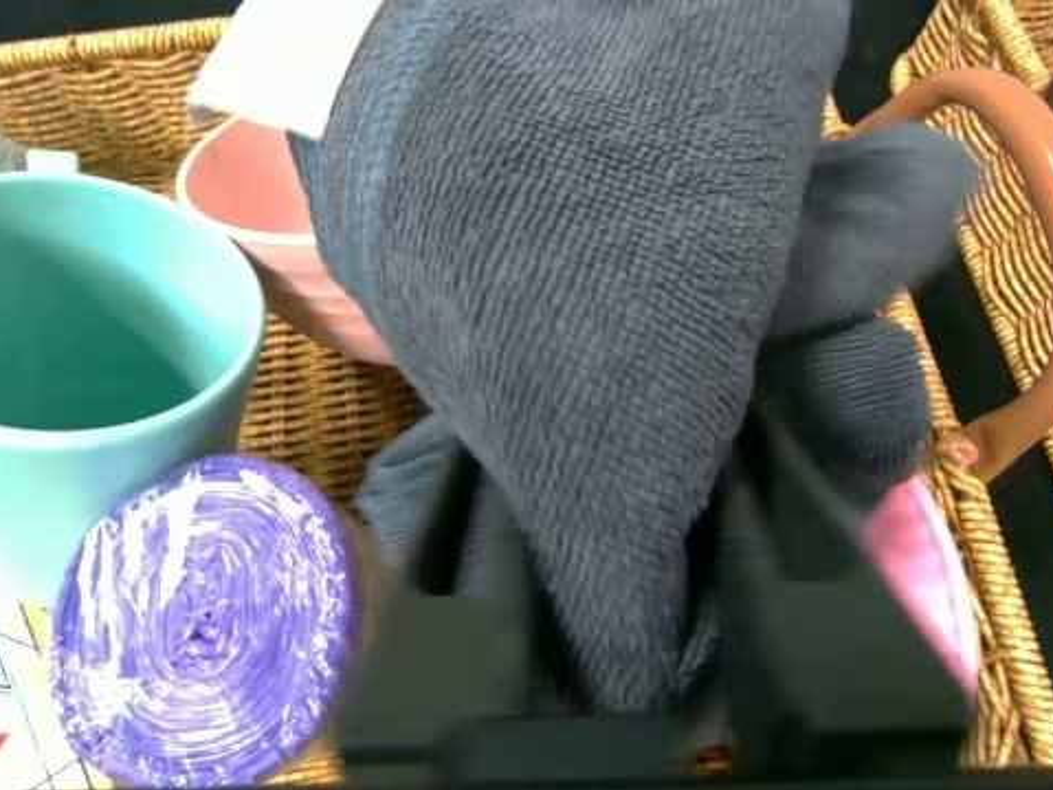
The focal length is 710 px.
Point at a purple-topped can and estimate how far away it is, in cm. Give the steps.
Location: (207, 617)
Opposite edges: (53, 621), (357, 621)
Apparent size = 357 − 53 = 304 px
Real size ≈ 6.0 cm
Depth = focal length × real size ÷ apparent size = 710 × 6.0 ÷ 304 = 14.0 cm
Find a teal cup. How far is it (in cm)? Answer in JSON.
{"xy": [60, 315], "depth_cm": 19.3}
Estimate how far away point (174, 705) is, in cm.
13.3
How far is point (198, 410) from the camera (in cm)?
14.7
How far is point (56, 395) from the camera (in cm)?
20.2
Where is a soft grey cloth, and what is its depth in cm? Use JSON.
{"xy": [552, 172], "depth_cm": 8.7}
